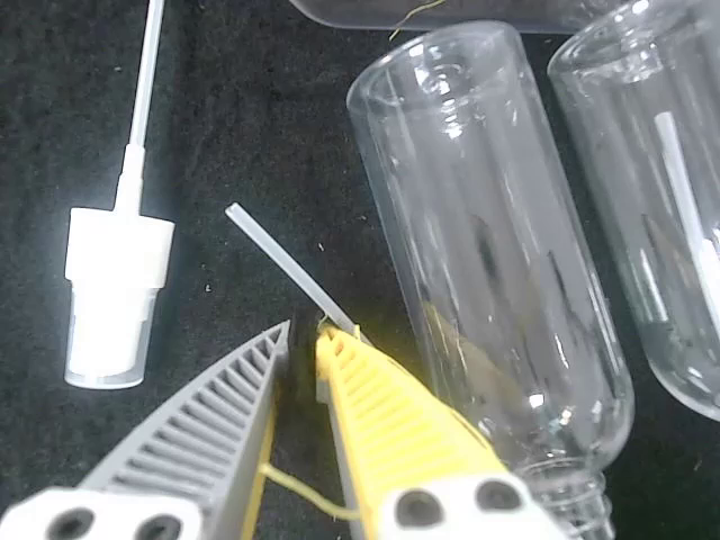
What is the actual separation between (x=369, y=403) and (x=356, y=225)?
5.8 centimetres

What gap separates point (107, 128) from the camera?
5.90 inches

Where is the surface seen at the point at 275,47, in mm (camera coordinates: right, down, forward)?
(-22, -64, 152)

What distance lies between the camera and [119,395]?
0.14 metres

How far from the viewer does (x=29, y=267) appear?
145 millimetres

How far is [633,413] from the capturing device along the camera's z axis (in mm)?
133

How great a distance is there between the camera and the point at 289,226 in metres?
0.14

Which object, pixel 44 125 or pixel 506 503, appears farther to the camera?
pixel 44 125

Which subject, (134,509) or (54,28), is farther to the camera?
(54,28)

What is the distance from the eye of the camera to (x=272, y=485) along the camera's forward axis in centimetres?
13.7

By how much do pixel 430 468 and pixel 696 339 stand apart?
0.08 meters

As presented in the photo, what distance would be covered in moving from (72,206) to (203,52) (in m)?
0.06

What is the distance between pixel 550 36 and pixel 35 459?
0.599 ft

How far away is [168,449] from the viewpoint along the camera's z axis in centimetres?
8.3

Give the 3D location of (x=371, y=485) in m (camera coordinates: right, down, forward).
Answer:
(0.004, 0.035, 0.082)

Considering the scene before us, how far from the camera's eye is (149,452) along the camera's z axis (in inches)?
3.32

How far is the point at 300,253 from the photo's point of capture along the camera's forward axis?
0.470 feet

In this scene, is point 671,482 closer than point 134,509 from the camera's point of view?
No

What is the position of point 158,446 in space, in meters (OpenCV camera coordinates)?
(-0.031, 0.030, 0.084)

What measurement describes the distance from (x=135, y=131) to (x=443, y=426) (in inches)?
4.49

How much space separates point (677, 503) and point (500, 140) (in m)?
0.10
